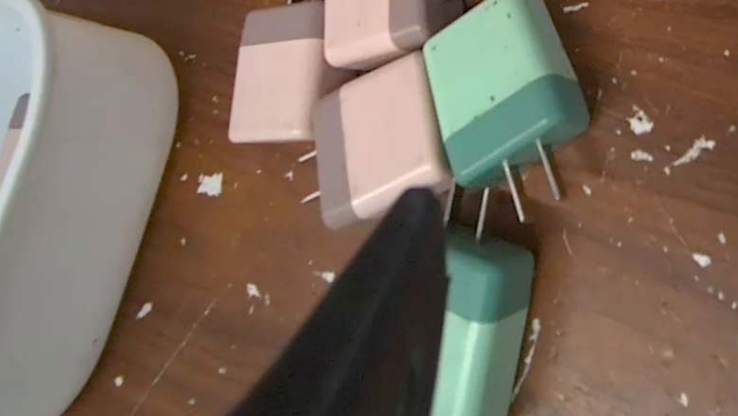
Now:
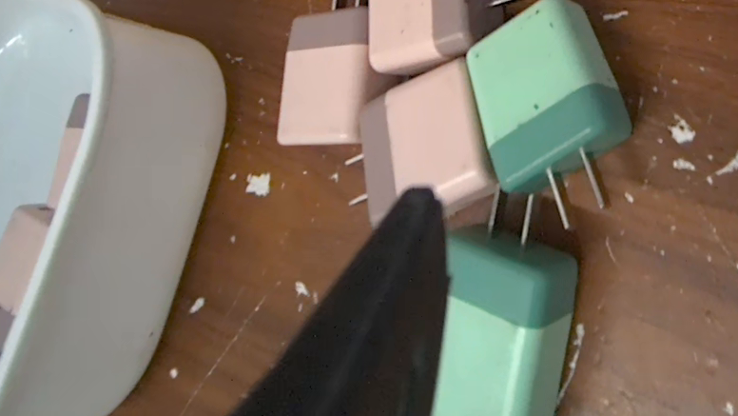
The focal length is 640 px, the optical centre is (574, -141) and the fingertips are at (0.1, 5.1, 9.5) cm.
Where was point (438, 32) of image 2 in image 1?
[395, 25]
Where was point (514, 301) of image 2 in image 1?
[467, 296]
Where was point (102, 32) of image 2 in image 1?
[44, 29]
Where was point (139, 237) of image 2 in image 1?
[82, 240]
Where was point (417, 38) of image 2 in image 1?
[373, 31]
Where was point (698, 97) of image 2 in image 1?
[657, 88]
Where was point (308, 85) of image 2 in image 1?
[261, 81]
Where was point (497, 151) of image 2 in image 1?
[453, 145]
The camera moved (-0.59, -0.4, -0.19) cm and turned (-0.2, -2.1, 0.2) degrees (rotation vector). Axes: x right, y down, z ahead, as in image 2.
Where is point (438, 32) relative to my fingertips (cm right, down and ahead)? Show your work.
Match in image 1: (395, 25)
Lens distortion: small
Corrected for the turn = (395, 25) rotated by (0.2, 2.1, -0.2) degrees = (421, 22)
Parallax in x = 421 - 438 = -17 px
Pixels from centre = 421 - 574 = -153 px
Depth = (focal length * move right - pixels from centre * move ahead) / parallax = (640 * (-0.59) - (-153) * (-0.19)) / (-17) = (-377.6 - 29.07) / (-17) = -406.67 / (-17) = 23.9 cm
Right of the camera: about -5.1 cm
Down from the camera: about 6.1 cm
Offset = (right, down, depth) - fingertips = (-5.1, 6.1, 23.9) - (0.1, 5.1, 9.5) = (-5.2, 1.0, 14.4) cm
Between the fingers? no
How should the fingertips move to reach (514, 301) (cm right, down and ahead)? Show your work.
Match in image 1: (467, 296)
Lens distortion: small
Corrected for the turn = (467, 296) rotated by (0.2, 2.1, -0.2) degrees = (493, 291)
Parallax in x = 493 - 514 = -21 px
Pixels from centre = 493 - 574 = -81 px
Depth = (focal length * move right - pixels from centre * move ahead) / parallax = (640 * (-0.59) - (-81) * (-0.19)) / (-21) = (-377.6 - 15.39) / (-21) = -392.99 / (-21) = 18.7 cm
Right of the camera: about -1.8 cm
Down from the camera: about 12.1 cm
Offset = (right, down, depth) - fingertips = (-1.8, 12.1, 18.7) - (0.1, 5.1, 9.5) = (-1.9, 7.0, 9.2) cm
Between the fingers? no
